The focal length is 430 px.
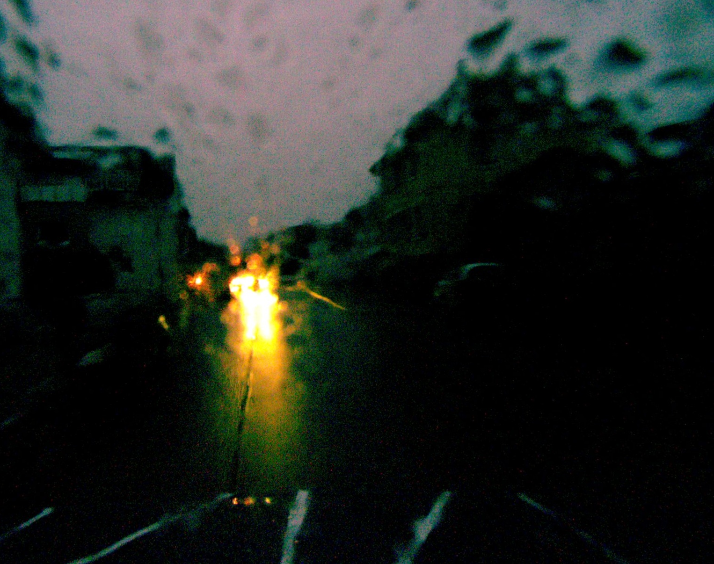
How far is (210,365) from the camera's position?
803cm

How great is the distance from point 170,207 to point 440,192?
17.7 m

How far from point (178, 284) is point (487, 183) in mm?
21492

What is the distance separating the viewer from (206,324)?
15.3 meters

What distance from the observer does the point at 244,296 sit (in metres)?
32.2

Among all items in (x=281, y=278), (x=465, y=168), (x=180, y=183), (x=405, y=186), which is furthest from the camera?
(x=281, y=278)

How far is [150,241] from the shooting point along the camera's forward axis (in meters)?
24.6

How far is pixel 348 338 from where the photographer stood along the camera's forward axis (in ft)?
33.3

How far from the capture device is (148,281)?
24674mm

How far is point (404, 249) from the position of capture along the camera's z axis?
23.0m

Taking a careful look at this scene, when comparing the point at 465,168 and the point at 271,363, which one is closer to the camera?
the point at 271,363

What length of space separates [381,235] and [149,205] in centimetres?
1467

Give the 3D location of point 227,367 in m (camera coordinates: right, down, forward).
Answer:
(-2.45, 1.61, 7.77)

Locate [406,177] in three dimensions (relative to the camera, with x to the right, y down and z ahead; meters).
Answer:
(2.39, -5.23, 21.70)

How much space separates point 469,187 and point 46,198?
2226 cm

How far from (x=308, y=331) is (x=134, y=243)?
59.1 ft

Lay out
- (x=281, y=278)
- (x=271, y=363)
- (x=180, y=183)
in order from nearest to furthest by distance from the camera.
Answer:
(x=271, y=363) < (x=180, y=183) < (x=281, y=278)

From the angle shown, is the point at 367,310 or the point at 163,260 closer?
the point at 367,310

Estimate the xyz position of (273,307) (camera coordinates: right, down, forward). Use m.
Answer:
(-4.13, 1.26, 20.65)

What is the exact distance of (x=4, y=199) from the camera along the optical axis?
807 cm

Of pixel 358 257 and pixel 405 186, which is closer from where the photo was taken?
pixel 405 186

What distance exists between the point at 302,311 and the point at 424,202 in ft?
23.5

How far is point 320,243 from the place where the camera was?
69.0 m
